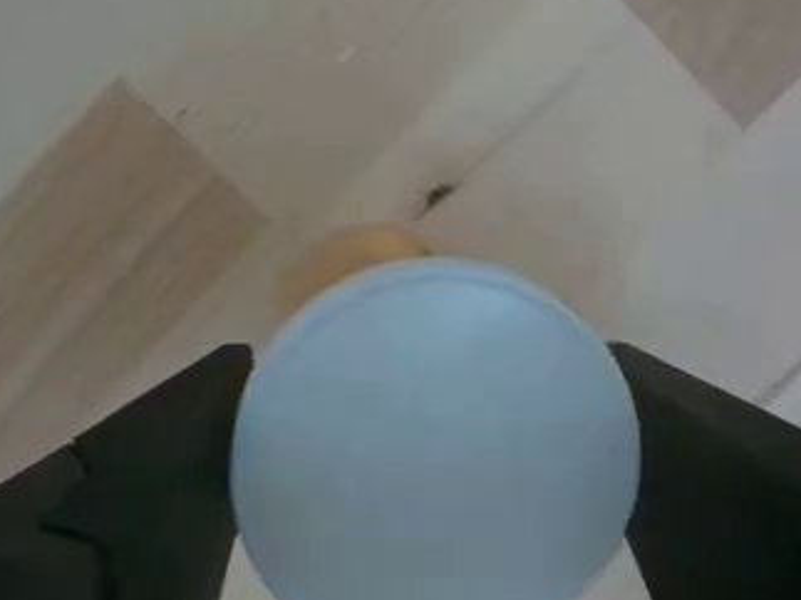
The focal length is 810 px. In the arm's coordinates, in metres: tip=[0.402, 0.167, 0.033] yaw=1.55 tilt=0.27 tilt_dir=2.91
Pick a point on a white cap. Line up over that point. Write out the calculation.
White cap: pixel (435, 464)
Going straight down, the gripper lands at: (426, 371)
Error right in the picture ≈ -0.003 m
Error up in the picture ≈ -0.003 m
Picture right, in the arm's axes = (cos(yaw), sin(yaw)) = (cos(1.55), sin(1.55)) = (0.021, 1.000)
Picture up, in the arm's axes = (-sin(yaw), cos(yaw)) = (-1.000, 0.021)
Move = error right · picture right + error up · picture up = -0.003 · (0.021, 1.000) + (-0.003) · (-1.000, 0.021) = (0.003, -0.003) m
Goal = tip + move = (0.402, 0.167) + (0.003, -0.003) = (0.405, 0.164) m
Length of the move = √(0.003² + (-0.003)²) = 0.004 m
Lined up already (within 0.02 m)? 0.004 < 0.02, so yes
